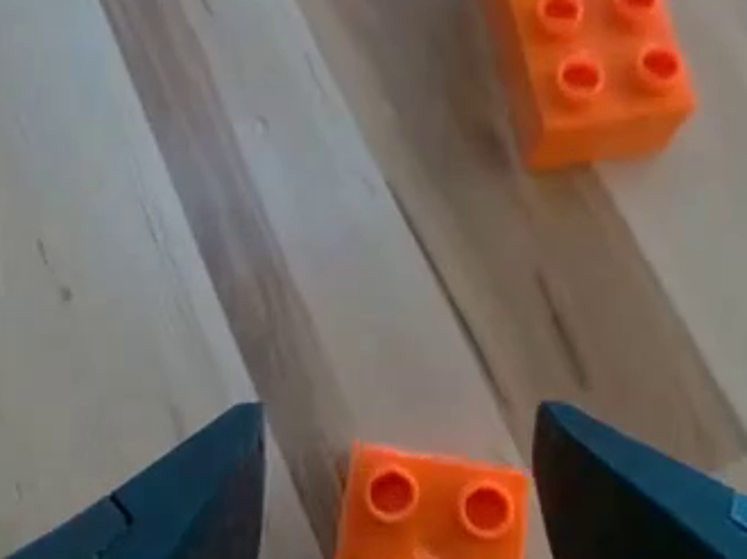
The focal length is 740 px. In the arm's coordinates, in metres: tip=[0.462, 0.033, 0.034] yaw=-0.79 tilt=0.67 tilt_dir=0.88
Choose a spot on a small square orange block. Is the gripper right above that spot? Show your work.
Small square orange block: at (426, 546)
Spot straight below the gripper: (406, 449)
Offset right in the picture ~ 0.003 m
Offset up in the picture ~ -0.017 m
Picture right, in the arm's axes = (cos(yaw), sin(yaw)) = (cos(-0.79), sin(-0.79)) = (0.704, -0.710)
Picture up, in the arm's axes = (-sin(yaw), cos(yaw)) = (0.710, 0.704)
Move = offset right * picture right + offset up * picture up = 0.003 * (0.704, -0.710) + (-0.017) * (0.710, 0.704) = (-0.010, -0.014) m
Goal = tip + move = (0.462, 0.033) + (-0.010, -0.014) = (0.452, 0.019) m
Length of the move = sqrt((-0.010)**2 + (-0.014)**2) = 0.017 m
Lined up (within 0.02 m)? 0.017 < 0.02, so yes
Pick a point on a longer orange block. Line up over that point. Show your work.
Longer orange block: at (578, 16)
Spot straight below the gripper: (406, 449)
Offset right in the picture ~ 0.036 m
Offset up in the picture ~ 0.086 m
Picture right, in the arm's axes = (cos(yaw), sin(yaw)) = (cos(-0.79), sin(-0.79)) = (0.704, -0.710)
Picture up, in the arm's axes = (-sin(yaw), cos(yaw)) = (0.710, 0.704)
Move = offset right * picture right + offset up * picture up = 0.036 * (0.704, -0.710) + 0.086 * (0.710, 0.704) = (0.086, 0.035) m
Goal = tip + move = (0.462, 0.033) + (0.086, 0.035) = (0.548, 0.068) m
Length of the move = sqrt(0.086**2 + 0.035**2) = 0.093 m
Lined up before moving (within 0.02 m)? 0.093 >= 0.02, so no
